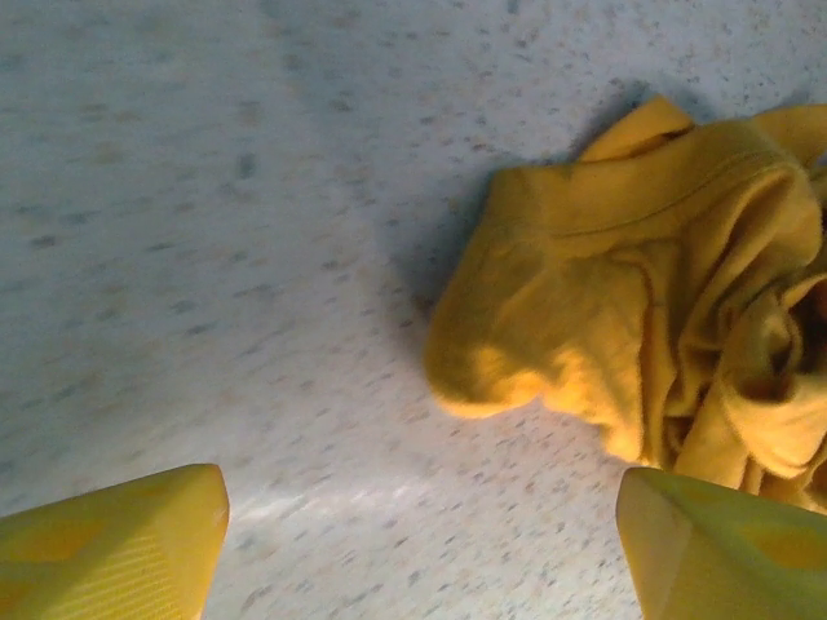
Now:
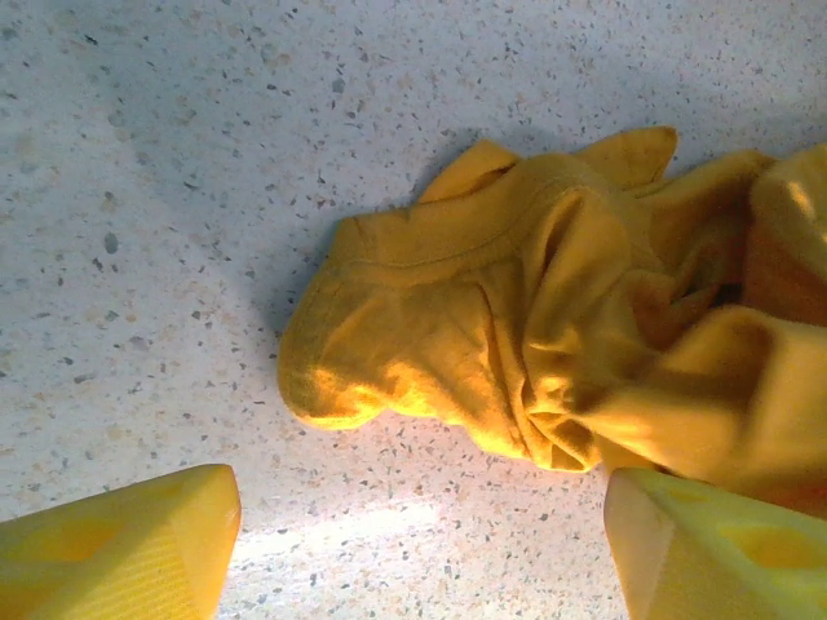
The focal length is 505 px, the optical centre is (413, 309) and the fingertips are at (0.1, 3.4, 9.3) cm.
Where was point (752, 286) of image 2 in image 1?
out of view
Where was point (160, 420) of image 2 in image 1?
[279, 387]
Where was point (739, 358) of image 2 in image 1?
out of view
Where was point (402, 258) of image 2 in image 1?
[559, 225]
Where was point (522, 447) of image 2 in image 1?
[644, 451]
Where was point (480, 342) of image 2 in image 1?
[637, 332]
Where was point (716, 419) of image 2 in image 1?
out of view
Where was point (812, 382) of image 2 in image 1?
out of view
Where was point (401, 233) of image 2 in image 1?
[560, 194]
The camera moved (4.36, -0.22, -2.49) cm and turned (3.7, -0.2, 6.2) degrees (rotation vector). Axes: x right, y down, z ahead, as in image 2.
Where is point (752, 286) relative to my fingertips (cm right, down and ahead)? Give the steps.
Same point in image 1: out of view, so can't triangulate
Depth ≈ 19.7 cm
Right of the camera ≈ 13.4 cm
Down from the camera ≈ -0.9 cm
From the fingertips = (right, down, depth) − fingertips = (13.4, -0.9, 19.7) − (0.1, 3.4, 9.3) = (13.3, -4.3, 10.4) cm
Would closing now pinch that exact spot? no
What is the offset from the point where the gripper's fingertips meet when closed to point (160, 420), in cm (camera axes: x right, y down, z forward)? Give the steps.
Same point in image 1: (279, 387)
Lens distortion: small
Corrected for the turn = (279, 387) rotated by (-3.7, 0.2, -6.2) degrees = (290, 435)
Shift in x = 290 − 160 = 130 px
Pixels from centre = 290 − 413 = -123 px
Depth = (focal length × move right − pixels from centre × move ahead) / shift = (505 × 4.36 − (-123) × (-2.49)) / 130 = (2201.8 − 306.27) / 130 = 1895.53 / 130 = 14.6 cm
Right of the camera = (x − centre x) × depth / focal length = (160 − 413) × 14.6 / 505 = -7.3 cm
Down from the camera = (y − centre y) × depth / focal length = (420 − 309) × 14.6 / 505 = 3.2 cm
From the fingertips = (right, down, depth) − fingertips = (-7.3, 3.2, 14.6) − (0.1, 3.4, 9.3) = (-7.4, -0.2, 5.3) cm
Would closing now pinch that exact spot? no
